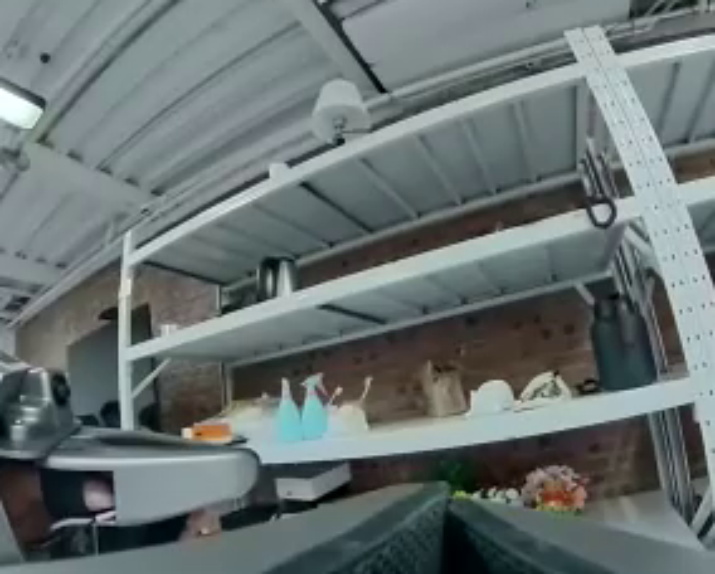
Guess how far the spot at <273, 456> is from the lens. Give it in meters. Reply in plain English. Looks like 1.06 meters.
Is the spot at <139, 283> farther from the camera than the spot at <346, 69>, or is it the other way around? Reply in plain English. The spot at <139, 283> is the farther one.
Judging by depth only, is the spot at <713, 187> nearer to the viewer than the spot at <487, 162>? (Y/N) Y
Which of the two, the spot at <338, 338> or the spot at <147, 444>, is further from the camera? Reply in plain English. The spot at <338, 338> is the more distant one.
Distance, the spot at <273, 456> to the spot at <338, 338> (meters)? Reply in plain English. approx 0.72 meters
